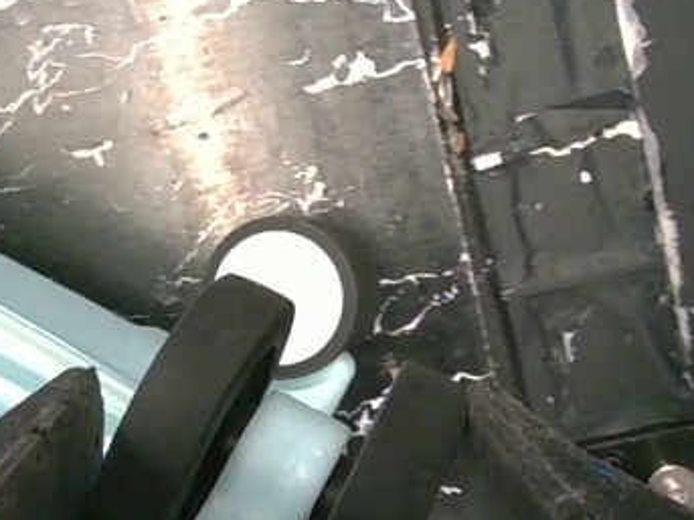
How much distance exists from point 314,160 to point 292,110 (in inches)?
0.82

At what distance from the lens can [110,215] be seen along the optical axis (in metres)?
0.341

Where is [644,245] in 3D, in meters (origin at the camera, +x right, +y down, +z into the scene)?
(0.110, -0.005, 0.332)

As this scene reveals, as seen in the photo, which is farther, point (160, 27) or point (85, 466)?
point (160, 27)

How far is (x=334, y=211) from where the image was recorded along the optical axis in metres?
0.335

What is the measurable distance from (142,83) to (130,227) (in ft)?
0.183

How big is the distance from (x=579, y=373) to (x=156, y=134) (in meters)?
0.186

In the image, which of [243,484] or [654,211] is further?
[654,211]

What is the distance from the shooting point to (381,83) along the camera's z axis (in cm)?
33.0

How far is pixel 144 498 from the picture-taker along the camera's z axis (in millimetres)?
119

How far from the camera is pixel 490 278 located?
1.103 ft

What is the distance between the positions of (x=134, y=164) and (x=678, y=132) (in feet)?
0.668

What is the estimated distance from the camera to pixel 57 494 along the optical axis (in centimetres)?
11.4

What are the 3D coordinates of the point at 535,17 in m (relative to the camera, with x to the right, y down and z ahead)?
(0.068, -0.088, 0.326)

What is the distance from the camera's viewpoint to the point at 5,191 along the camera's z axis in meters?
0.342

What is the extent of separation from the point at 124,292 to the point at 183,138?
65mm

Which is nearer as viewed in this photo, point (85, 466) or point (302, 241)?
point (85, 466)

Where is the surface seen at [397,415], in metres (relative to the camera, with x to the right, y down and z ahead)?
(0.007, 0.023, 0.131)

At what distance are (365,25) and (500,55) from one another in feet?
0.168

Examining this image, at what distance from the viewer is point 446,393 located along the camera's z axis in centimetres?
13.5

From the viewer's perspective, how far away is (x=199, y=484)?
0.416ft
